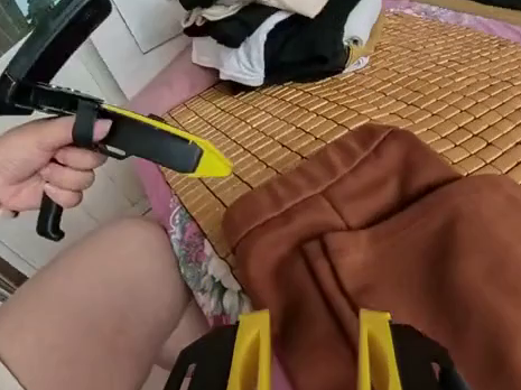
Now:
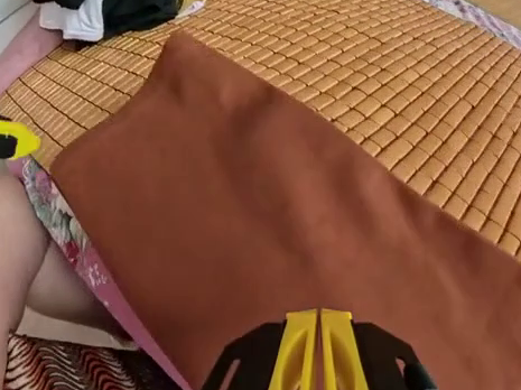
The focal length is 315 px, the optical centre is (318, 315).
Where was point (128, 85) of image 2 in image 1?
[297, 143]
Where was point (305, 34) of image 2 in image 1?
[486, 107]
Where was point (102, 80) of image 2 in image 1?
[265, 131]
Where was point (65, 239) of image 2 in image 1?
[214, 310]
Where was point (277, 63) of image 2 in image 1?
[465, 140]
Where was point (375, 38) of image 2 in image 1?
out of view
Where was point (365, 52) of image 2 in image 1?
out of view
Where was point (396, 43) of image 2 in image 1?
out of view
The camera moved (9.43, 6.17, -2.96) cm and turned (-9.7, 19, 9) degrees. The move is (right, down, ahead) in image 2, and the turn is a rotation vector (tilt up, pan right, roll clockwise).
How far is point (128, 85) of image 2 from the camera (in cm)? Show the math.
In image 1: (297, 143)
Lens distortion: too large to triangulate
Estimated depth ≈ 35.7 cm
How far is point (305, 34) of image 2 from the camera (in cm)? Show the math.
In image 1: (486, 107)
Lens distortion: too large to triangulate
Estimated depth ≈ 40.7 cm
